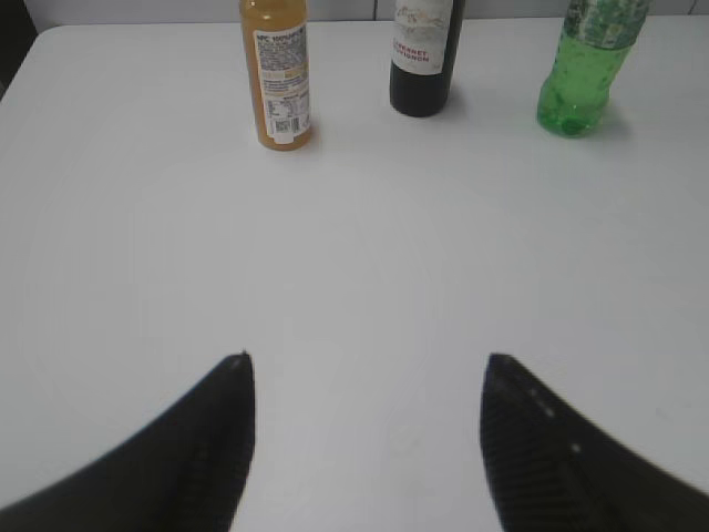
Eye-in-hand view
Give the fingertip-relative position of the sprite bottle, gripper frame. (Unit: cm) About 19 centimetres to the right, 9 centimetres up and 37 centimetres forward.
